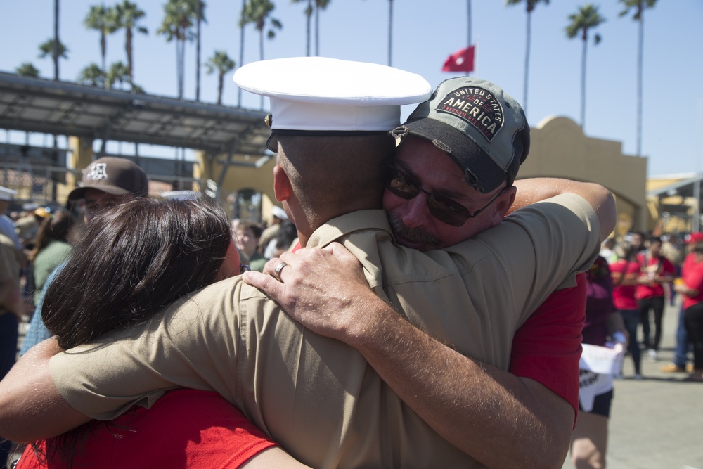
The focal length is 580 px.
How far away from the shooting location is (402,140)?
1.59 m

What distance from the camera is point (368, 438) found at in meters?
1.25

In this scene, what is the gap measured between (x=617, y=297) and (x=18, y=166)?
16990mm

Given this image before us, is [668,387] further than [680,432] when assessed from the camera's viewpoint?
Yes

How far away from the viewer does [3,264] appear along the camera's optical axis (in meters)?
4.52

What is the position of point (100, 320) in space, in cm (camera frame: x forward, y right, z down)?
(136, -59, 20)

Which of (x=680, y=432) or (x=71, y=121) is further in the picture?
(x=71, y=121)

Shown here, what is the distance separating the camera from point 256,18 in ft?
116

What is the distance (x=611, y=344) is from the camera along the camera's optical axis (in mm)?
5160

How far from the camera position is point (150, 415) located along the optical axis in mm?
1301

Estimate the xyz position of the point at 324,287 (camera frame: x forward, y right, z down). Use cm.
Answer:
(129, -6, 12)

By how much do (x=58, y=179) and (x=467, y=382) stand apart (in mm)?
23535

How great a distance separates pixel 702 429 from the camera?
6.06 m

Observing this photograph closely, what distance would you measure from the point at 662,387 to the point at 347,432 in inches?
319

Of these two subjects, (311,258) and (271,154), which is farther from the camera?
(271,154)

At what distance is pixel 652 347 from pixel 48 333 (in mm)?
10168

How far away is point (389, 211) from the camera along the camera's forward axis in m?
1.60

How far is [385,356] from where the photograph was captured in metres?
1.25

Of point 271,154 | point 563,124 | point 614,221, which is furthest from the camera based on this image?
point 563,124

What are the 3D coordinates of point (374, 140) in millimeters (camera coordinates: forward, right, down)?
(1530, 60, -247)

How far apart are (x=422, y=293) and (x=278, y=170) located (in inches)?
20.0

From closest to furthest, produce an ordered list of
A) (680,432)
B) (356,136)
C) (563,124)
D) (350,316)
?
(350,316) < (356,136) < (680,432) < (563,124)

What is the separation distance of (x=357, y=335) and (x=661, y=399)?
292 inches
